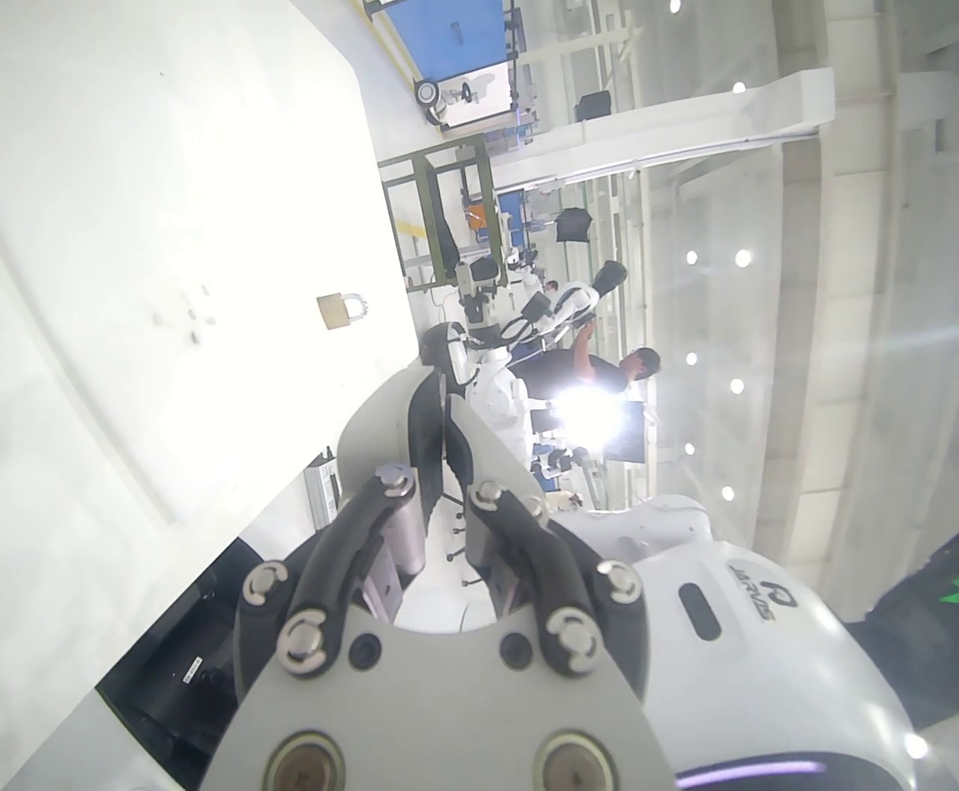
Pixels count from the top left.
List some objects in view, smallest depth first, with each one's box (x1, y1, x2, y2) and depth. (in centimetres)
- brass padlock: [317, 293, 369, 330]; 47.2 cm
- blue board: [386, 0, 506, 81]; 317.2 cm

